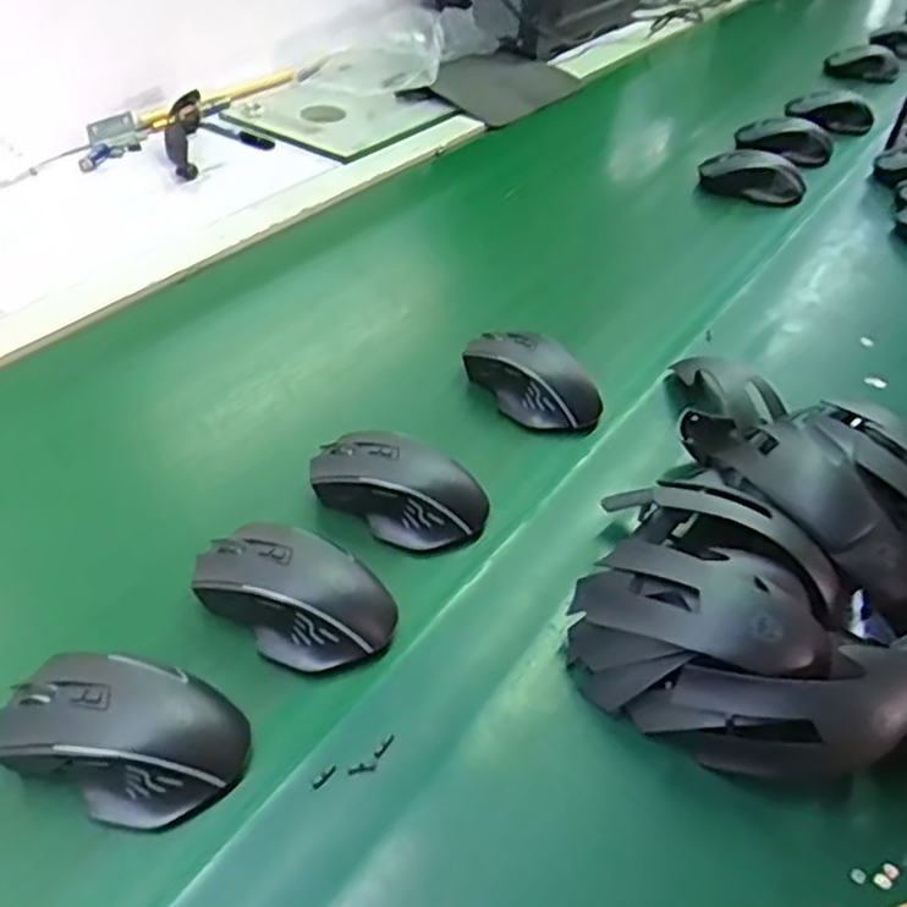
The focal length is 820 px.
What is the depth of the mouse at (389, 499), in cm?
52.5
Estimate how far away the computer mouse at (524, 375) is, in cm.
62.2
